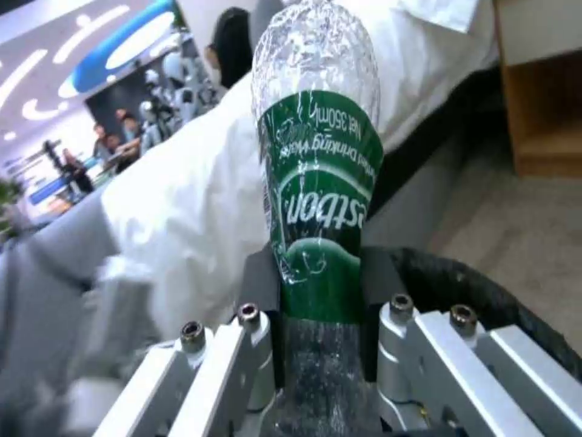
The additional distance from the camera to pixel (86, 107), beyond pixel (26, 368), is 398.9cm.
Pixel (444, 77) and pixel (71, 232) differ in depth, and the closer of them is pixel (71, 232).
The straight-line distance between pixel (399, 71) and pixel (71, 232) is 71.4cm.
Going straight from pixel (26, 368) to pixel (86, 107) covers 499.2cm.
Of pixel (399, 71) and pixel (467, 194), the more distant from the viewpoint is pixel (467, 194).
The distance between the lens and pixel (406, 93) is 71.9cm.
